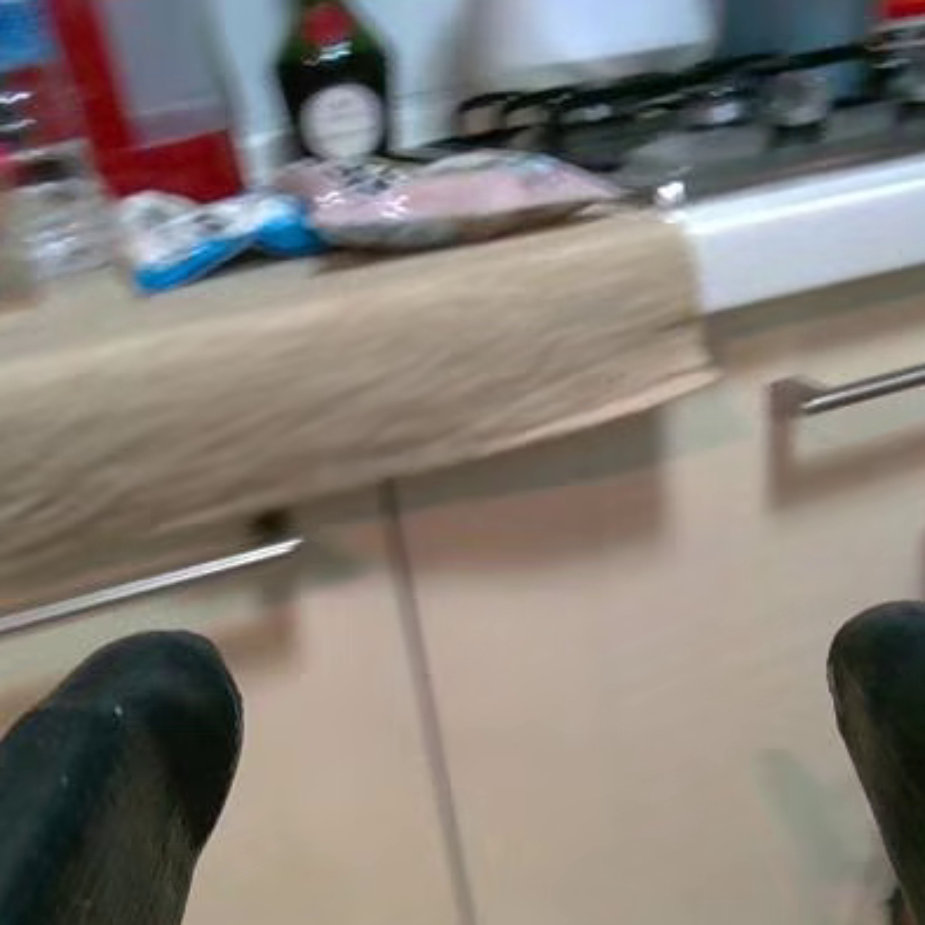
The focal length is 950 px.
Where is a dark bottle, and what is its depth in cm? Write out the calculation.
Location: (334, 62)
Edges: (280, 80), (388, 76)
Size in pixels = √((388 − 280)² + (80 − 76)²) = 108 px
Real size ≈ 8.1 cm
Depth = focal length × real size ÷ size in pixels = 950 × 8.1 ÷ 108 = 71.2 cm
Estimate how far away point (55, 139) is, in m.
0.470
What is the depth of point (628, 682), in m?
0.480
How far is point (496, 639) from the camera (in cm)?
44.4
